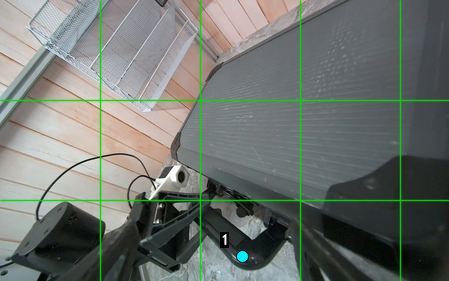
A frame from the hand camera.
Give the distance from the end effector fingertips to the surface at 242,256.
I'd put it at 68 mm.

